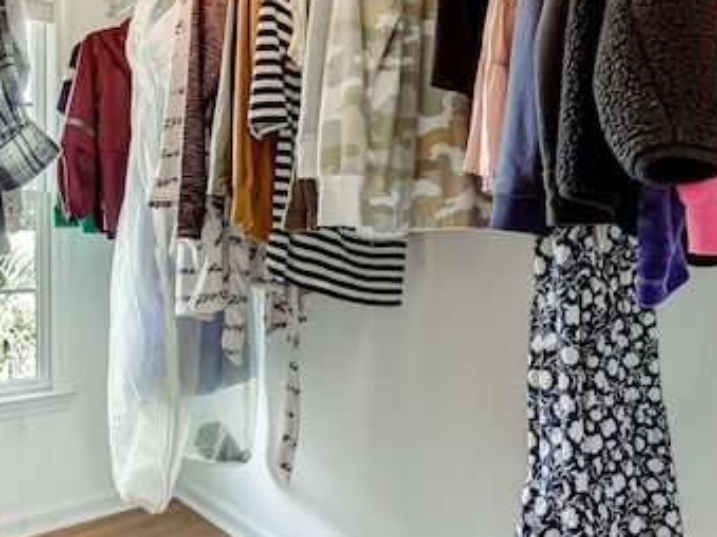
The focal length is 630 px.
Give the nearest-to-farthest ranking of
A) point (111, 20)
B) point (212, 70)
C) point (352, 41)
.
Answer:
point (352, 41)
point (212, 70)
point (111, 20)

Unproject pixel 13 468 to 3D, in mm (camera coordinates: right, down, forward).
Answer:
(-1216, 698, 2164)

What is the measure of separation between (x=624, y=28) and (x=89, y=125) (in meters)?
1.68

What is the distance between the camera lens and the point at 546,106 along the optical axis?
69cm

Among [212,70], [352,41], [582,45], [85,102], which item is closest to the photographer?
[582,45]

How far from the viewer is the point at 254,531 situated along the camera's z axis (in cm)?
216

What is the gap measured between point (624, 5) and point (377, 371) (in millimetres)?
1253

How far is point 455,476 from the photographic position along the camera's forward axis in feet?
5.11

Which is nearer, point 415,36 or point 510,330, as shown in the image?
point 415,36

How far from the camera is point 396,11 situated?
3.39 ft

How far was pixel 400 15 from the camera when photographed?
41.5 inches

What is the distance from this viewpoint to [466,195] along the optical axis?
3.54ft

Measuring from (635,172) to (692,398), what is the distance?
0.74m

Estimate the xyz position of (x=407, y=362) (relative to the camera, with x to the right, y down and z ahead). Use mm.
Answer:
(114, 232, 1649)

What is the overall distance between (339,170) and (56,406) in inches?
70.4

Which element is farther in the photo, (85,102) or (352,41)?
(85,102)

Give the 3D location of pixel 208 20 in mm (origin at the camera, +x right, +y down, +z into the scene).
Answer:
(-342, -565, 1367)

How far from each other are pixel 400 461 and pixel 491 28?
3.80 feet

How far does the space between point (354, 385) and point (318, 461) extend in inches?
11.6

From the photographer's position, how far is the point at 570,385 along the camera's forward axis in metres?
0.91

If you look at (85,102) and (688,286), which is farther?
(85,102)

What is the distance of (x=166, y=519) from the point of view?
236 centimetres

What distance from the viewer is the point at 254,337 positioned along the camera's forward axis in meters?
1.89
